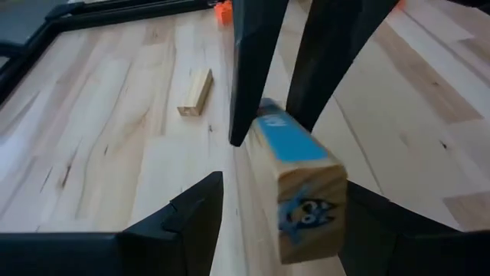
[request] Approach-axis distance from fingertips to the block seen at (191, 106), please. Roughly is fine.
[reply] 8 inches
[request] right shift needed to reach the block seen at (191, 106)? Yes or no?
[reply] No
